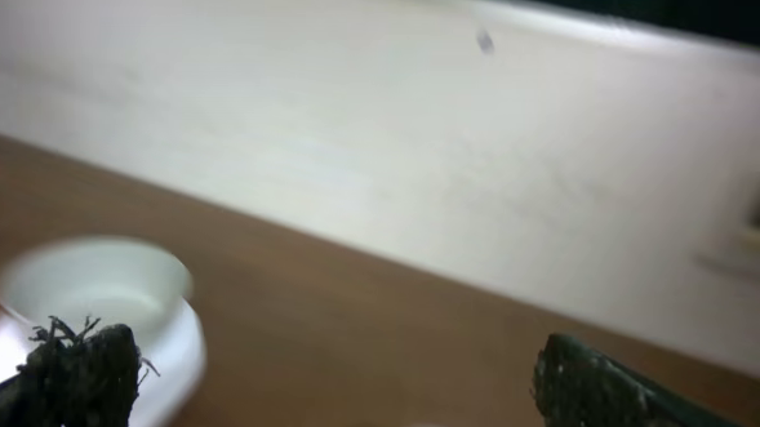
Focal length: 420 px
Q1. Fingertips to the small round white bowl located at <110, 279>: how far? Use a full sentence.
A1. Measured from the fingertips, the small round white bowl located at <110, 279> is 336 mm away.

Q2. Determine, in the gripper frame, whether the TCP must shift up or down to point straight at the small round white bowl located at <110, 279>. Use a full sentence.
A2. For pointing at the small round white bowl located at <110, 279>, the required vertical shift in gripper coordinates is down.

